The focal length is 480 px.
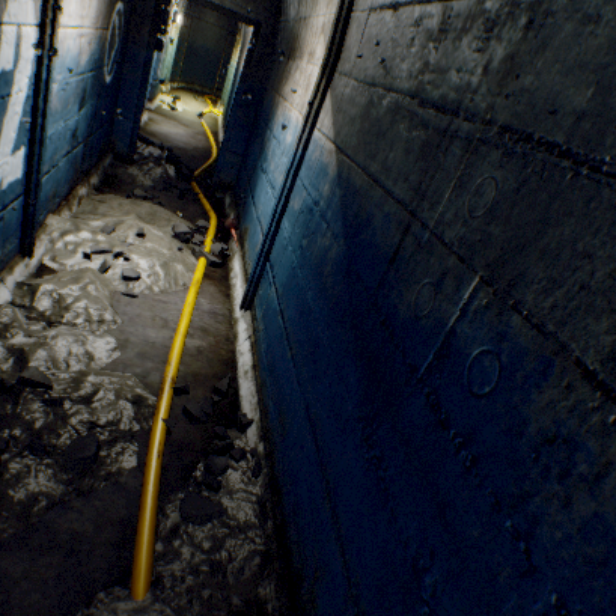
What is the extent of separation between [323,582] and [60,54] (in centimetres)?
355

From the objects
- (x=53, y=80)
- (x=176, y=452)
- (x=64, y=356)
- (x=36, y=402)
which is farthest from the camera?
(x=53, y=80)

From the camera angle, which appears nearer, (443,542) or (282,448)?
(443,542)

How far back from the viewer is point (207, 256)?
467cm

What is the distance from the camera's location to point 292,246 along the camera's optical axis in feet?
10.0

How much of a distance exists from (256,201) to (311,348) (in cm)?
279

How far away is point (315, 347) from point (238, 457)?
77 centimetres

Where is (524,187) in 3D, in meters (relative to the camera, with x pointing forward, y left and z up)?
(1.20, -0.51, 0.28)

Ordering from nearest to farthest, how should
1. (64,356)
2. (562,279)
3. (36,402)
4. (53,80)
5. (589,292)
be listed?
(589,292), (562,279), (36,402), (64,356), (53,80)

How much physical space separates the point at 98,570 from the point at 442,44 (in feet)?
7.70

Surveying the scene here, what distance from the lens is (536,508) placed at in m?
0.93

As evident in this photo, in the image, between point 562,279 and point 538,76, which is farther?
point 538,76

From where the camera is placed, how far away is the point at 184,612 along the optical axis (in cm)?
171

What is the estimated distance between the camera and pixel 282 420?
243cm

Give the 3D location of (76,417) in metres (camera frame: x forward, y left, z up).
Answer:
(2.31, 1.16, -0.55)

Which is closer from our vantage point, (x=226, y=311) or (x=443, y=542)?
(x=443, y=542)

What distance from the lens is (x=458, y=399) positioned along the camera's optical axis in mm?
1219

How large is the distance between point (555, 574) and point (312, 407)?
1310 mm

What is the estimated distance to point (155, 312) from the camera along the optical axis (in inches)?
142

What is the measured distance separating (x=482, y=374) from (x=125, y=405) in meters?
1.97

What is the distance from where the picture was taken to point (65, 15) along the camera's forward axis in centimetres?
315

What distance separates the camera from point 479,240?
4.29ft

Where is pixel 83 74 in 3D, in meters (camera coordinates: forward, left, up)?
(3.99, 1.88, 1.93)
